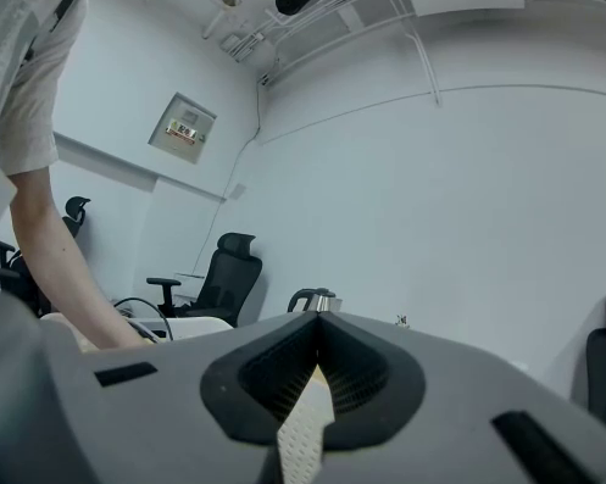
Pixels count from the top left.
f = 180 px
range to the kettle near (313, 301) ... 72.0 centimetres.
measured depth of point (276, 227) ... 133.1 centimetres.
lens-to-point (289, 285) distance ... 115.9 centimetres.
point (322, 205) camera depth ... 109.6 centimetres.
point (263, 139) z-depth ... 168.1 centimetres.
